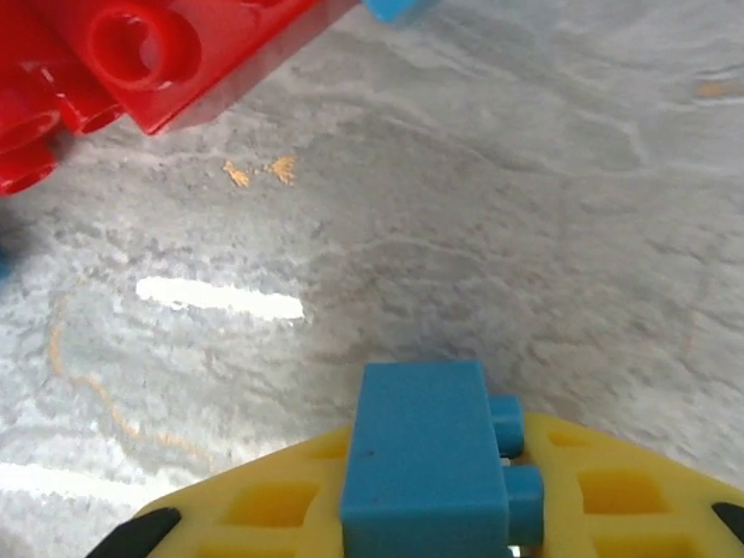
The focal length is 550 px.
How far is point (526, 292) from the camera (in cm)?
9.4
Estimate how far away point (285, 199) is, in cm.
9.0
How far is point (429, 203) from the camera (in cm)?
8.9
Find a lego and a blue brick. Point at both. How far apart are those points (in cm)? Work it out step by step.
Lego: pixel (179, 0), depth ~ 6.4 cm
Blue brick: pixel (433, 505), depth ~ 6.2 cm
Offset across the image ~ 6.5 cm
Depth offset = 6.4 - 6.2 = 0.2 cm
Straight-line distance = sqrt(offset across the image**2 + depth offset**2) = sqrt(6.5**2 + 0.2**2) = 6.5 cm
